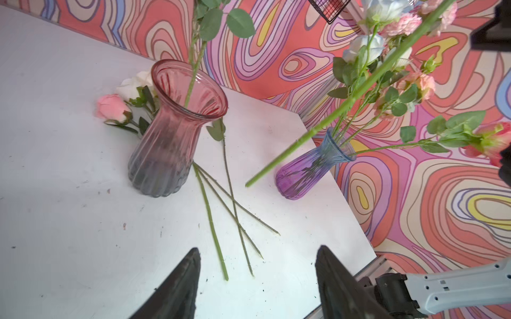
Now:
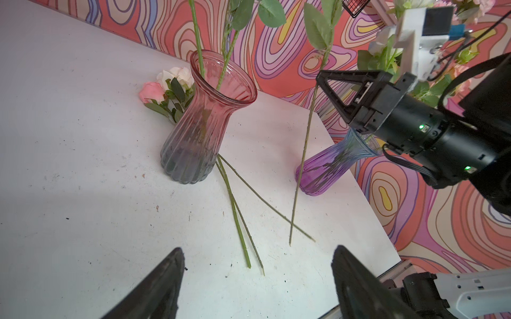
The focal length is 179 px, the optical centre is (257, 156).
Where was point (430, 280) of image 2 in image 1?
[401, 281]
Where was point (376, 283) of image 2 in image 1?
on the gripper
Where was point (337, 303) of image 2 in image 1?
[318, 304]
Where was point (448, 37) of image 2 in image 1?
moved
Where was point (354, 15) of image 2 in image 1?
[330, 21]
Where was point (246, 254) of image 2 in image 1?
[223, 266]
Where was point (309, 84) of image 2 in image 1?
[290, 86]
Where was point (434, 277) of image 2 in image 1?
[405, 278]
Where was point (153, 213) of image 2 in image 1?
[119, 231]
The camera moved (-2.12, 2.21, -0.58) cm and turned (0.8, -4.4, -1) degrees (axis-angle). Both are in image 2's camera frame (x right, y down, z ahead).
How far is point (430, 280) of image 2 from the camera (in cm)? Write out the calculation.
Same point in image 1: (401, 281)
Lens distortion: small, but non-square pixels can throw off triangulation
Depth ≈ 38.3 cm
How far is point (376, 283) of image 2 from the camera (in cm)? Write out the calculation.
Same point in image 1: it moves with the camera, so can't triangulate
Depth ≈ 6.8 cm
